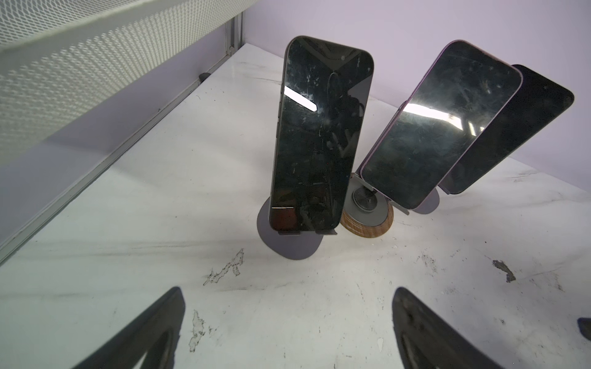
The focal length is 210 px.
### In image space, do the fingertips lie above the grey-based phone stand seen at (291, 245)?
no

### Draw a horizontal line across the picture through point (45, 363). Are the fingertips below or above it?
above

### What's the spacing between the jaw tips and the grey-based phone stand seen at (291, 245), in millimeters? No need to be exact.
150

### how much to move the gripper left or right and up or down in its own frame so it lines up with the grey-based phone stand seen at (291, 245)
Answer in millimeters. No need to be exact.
right 3, down 84

